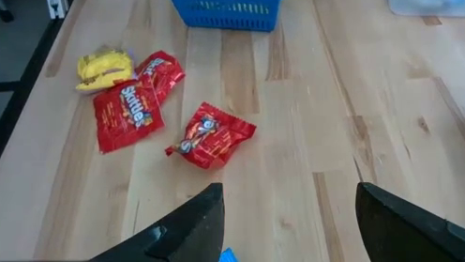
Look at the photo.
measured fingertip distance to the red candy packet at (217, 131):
0.212 m
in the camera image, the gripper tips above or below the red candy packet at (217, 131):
below
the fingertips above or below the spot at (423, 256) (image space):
above
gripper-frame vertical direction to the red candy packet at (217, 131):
down
